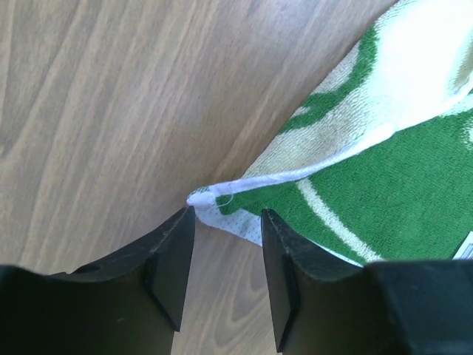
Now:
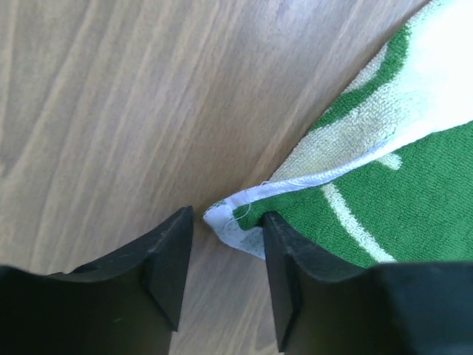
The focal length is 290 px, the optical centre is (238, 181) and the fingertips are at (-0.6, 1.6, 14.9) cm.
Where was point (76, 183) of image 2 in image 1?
[68, 164]
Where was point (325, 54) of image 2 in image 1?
[292, 49]
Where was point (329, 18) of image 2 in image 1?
[296, 16]
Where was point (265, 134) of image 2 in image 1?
[239, 121]
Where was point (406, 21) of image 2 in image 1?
[374, 23]
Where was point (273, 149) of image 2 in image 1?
[246, 135]
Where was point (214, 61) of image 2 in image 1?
[192, 54]
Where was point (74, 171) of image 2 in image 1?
[66, 152]
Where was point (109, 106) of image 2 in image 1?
[98, 94]
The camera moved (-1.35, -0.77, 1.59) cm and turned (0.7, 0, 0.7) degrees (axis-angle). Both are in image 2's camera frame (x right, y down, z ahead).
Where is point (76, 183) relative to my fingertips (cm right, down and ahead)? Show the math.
In image 1: (68, 164)
Lens distortion: small
Without the rotation = (68, 164) rotated by (-0.7, 0, -0.7) degrees = (68, 170)
Parallax in y = 170 − 183 = -13 px
Pixels from centre = 170 − 181 = -11 px
Depth = (focal length × move down − pixels from centre × move ahead) ÷ parallax = (290 × (-0.77) − (-11) × 1.59) ÷ (-13) = (-223.3 − (-17.49)) ÷ (-13) = -205.81 ÷ (-13) = 15.8 cm
Right of the camera = (x − centre x) × depth ÷ focal length = (76 − 238) × 15.8 ÷ 290 = -8.8 cm
Down from the camera = (y − centre y) × depth ÷ focal length = (183 − 181) × 15.8 ÷ 290 = 0.1 cm
Offset = (right, down, depth) − fingertips = (-8.8, 0.1, 15.8) − (-0.6, 1.6, 14.9) = (-8.2, -1.5, 0.9) cm
Between the fingers? no
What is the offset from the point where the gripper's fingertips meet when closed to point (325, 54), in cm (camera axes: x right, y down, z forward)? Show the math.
In image 1: (292, 49)
Lens distortion: small
Without the rotation = (292, 49) rotated by (-0.7, 0, -0.7) degrees = (290, 53)
Parallax in x = 290 − 325 = -35 px
Pixels from centre = 290 − 238 = 52 px
Depth = (focal length × move right − pixels from centre × move ahead) ÷ parallax = (290 × (-1.35) − 52 × 1.59) ÷ (-35) = (-391.5 − 82.68) ÷ (-35) = -474.18 ÷ (-35) = 13.5 cm
Right of the camera = (x − centre x) × depth ÷ focal length = (325 − 238) × 13.5 ÷ 290 = 4.0 cm
Down from the camera = (y − centre y) × depth ÷ focal length = (54 − 181) × 13.5 ÷ 290 = -5.9 cm
Offset = (right, down, depth) − fingertips = (4.0, -5.9, 13.5) − (-0.6, 1.6, 14.9) = (4.6, -7.5, -1.4) cm
Between the fingers? no
